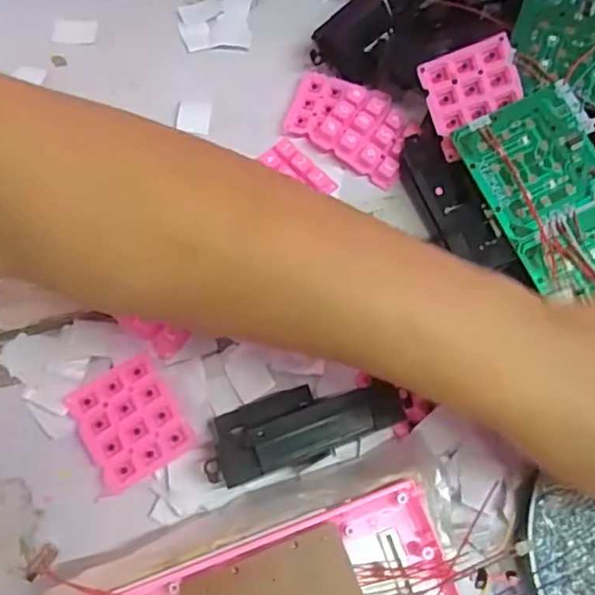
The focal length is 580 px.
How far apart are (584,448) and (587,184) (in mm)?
163

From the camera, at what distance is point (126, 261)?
0.691 feet

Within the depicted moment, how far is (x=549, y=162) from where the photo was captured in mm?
324

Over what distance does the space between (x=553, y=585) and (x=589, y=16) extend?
0.31 metres

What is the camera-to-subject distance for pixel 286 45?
0.41 m

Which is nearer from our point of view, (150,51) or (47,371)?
(47,371)

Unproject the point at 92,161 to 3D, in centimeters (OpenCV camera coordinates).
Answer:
(-7.3, -4.9, 20.8)

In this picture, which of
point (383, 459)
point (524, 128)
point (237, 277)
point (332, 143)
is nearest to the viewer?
point (237, 277)

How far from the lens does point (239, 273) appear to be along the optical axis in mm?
208

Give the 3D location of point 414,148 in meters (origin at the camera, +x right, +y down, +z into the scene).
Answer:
(0.071, -0.090, 0.353)

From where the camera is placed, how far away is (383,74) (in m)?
0.39

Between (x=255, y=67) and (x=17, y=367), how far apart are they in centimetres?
24.5

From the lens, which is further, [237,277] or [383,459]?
[383,459]

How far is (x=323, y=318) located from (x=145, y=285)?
66 mm

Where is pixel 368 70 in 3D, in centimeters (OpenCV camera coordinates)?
(4.7, -15.0, 38.5)

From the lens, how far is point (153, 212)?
208 mm

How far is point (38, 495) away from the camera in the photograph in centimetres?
30.1

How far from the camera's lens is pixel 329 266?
206 mm

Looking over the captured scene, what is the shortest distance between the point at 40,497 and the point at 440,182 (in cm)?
27.6

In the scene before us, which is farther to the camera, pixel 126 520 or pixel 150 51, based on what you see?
pixel 150 51

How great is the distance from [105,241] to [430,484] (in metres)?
0.19

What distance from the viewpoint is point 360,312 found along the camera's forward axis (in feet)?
0.70

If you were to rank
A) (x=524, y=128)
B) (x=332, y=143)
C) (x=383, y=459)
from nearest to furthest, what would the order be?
(x=383, y=459), (x=524, y=128), (x=332, y=143)
